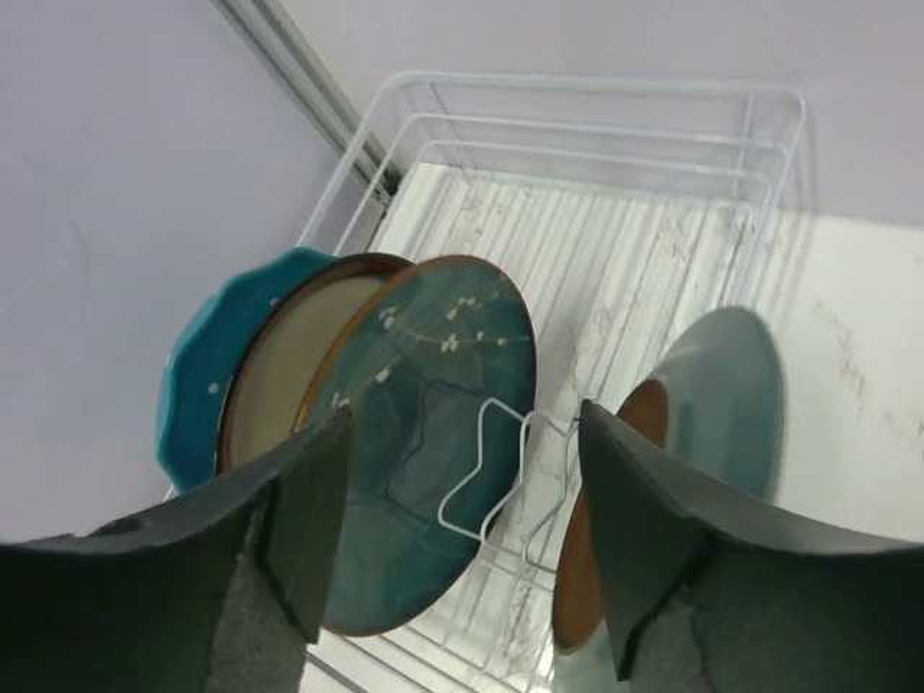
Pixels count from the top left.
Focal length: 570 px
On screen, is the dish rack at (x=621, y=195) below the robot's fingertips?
No.
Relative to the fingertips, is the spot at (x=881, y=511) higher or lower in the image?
In the image, the spot at (x=881, y=511) appears lower than the fingertips.
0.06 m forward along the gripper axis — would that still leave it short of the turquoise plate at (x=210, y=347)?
Yes.
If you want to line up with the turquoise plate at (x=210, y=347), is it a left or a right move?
Confirmed: left.
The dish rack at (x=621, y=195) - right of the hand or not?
Yes.
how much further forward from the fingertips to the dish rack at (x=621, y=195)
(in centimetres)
About 32 cm, forward only.
